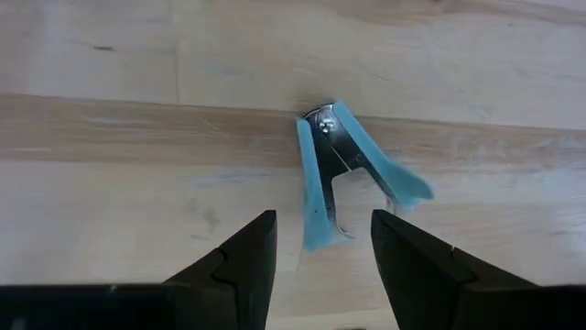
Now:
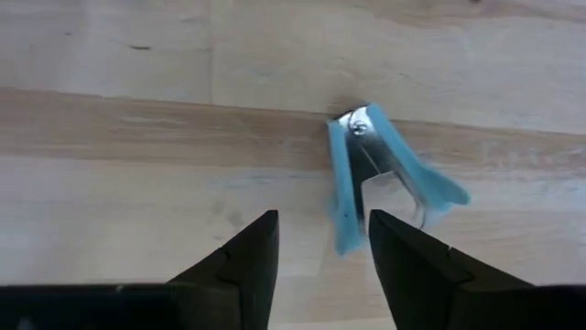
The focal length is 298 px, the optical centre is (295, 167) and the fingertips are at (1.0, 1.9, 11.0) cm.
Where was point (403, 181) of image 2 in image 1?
[374, 177]
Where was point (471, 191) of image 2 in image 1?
[438, 185]
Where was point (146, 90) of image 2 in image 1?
[112, 90]
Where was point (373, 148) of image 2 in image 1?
[340, 145]
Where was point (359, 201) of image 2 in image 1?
[329, 197]
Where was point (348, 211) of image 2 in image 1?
[318, 207]
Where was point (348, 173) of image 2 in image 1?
[317, 170]
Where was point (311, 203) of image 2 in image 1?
[284, 200]
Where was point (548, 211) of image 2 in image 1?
[518, 202]
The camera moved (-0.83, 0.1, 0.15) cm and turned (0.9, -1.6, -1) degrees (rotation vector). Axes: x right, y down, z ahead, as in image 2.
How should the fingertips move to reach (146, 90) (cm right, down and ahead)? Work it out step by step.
In image 1: (112, 90)
Lens distortion: small
Without the rotation = (112, 90) rotated by (-0.9, 1.6, 1) degrees = (125, 93)
Shift in x = 125 - 146 = -21 px
Pixels from centre = 125 - 295 = -170 px
Depth = (focal length · move right - pixels from centre · move ahead) / shift = (298 · (-0.83) - (-170) · 0.15) / (-21) = (-247.34 - (-25.5)) / (-21) = -221.84 / (-21) = 10.6 cm
Right of the camera = (x - centre x) · depth / focal length = (146 - 295) · 10.6 / 298 = -5.3 cm
Down from the camera = (y - centre y) · depth / focal length = (90 - 167) · 10.6 / 298 = -2.7 cm
Offset = (right, down, depth) - fingertips = (-5.3, -2.7, 10.6) - (1.0, 1.9, 11.0) = (-6.3, -4.6, -0.4) cm
Between the fingers? no
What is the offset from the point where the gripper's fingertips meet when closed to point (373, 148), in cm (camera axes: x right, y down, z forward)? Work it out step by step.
In image 1: (340, 145)
Lens distortion: small
Without the rotation = (340, 145) rotated by (-0.9, 1.6, 1) degrees = (349, 150)
Shift in x = 349 - 373 = -24 px
Pixels from centre = 349 - 295 = 54 px
Depth = (focal length · move right - pixels from centre · move ahead) / shift = (298 · (-0.83) - 54 · 0.15) / (-24) = (-247.34 - 8.1) / (-24) = -255.44 / (-24) = 10.6 cm
Right of the camera = (x - centre x) · depth / focal length = (373 - 295) · 10.6 / 298 = 2.8 cm
Down from the camera = (y - centre y) · depth / focal length = (148 - 167) · 10.6 / 298 = -0.7 cm
Offset = (right, down, depth) - fingertips = (2.8, -0.7, 10.6) - (1.0, 1.9, 11.0) = (1.8, -2.6, -0.4) cm
Between the fingers? no
